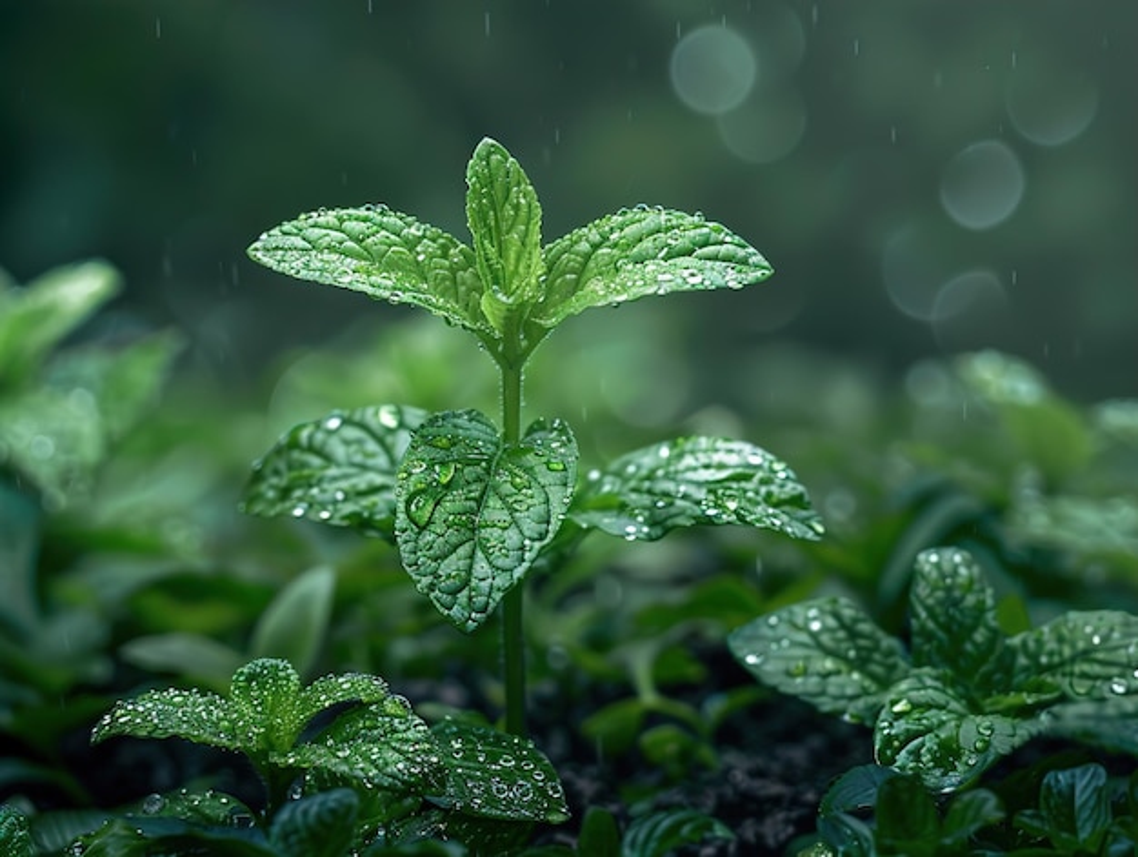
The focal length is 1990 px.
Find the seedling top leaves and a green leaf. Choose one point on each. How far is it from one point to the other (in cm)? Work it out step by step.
Seedling top leaves: at (508, 259), depth ≈ 27.9 cm
Green leaf: at (695, 490), depth ≈ 26.9 cm
Offset in the image plane ≈ 4.1 cm
Depth offset = 27.9 - 26.9 = 1.0 cm
Distance = √(offset in the image plane² + depth offset²) = √(4.1² + 1.0²) = 4.2 cm
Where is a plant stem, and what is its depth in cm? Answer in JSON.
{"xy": [517, 594], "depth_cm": 27.5}
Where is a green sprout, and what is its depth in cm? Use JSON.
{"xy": [486, 463], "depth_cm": 26.4}
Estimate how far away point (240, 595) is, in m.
0.351
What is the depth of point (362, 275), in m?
0.266
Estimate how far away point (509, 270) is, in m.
0.279
